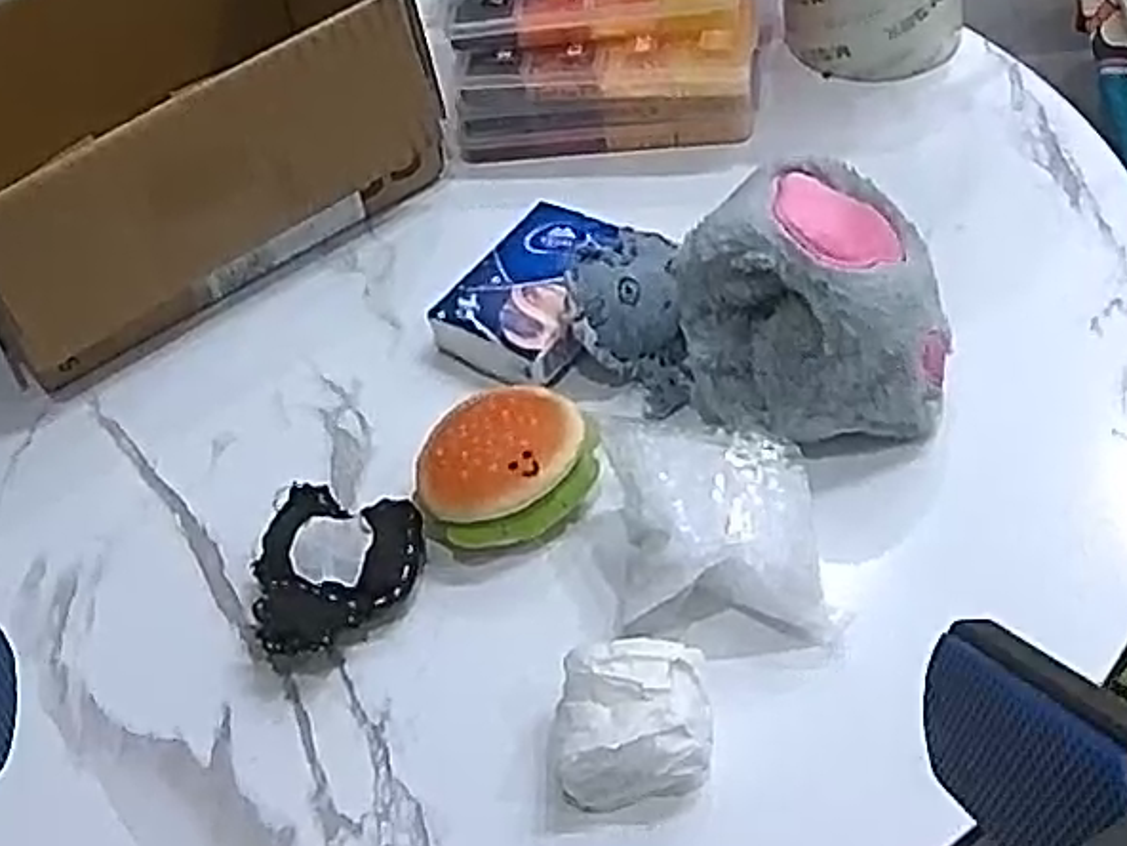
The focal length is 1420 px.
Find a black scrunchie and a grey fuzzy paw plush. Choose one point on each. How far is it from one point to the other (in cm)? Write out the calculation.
Black scrunchie: at (303, 622), depth ≈ 44.6 cm
Grey fuzzy paw plush: at (810, 303), depth ≈ 44.3 cm
Offset in the image plane ≈ 19.1 cm
Depth offset = 44.6 - 44.3 = 0.3 cm
Distance = √(offset in the image plane² + depth offset²) = √(19.1² + 0.3²) = 19.1 cm
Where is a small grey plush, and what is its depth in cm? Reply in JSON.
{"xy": [619, 286], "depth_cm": 50.9}
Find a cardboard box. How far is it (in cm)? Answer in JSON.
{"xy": [208, 96], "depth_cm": 53.4}
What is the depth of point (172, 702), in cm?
45.0
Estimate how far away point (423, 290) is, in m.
0.577
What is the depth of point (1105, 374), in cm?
47.0
